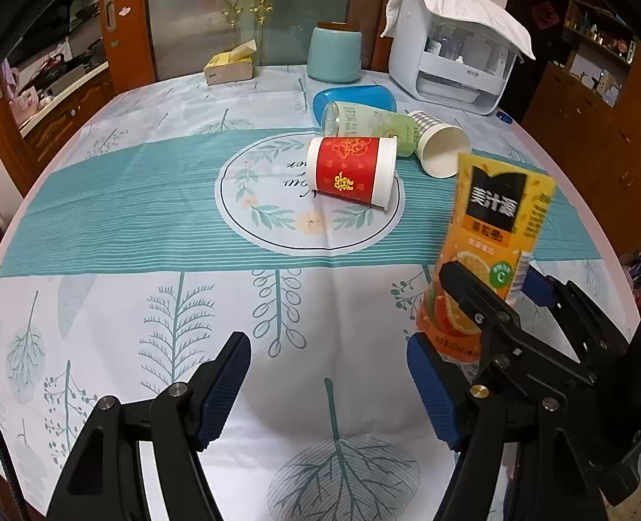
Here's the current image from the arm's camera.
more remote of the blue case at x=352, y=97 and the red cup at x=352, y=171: blue case
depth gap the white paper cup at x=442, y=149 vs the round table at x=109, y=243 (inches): 3.0
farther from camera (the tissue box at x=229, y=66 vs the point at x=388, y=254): tissue box at x=229, y=66
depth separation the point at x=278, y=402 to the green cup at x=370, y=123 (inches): 4.1
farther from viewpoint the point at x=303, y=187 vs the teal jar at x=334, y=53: teal jar at x=334, y=53
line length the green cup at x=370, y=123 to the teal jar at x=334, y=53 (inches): 11.7
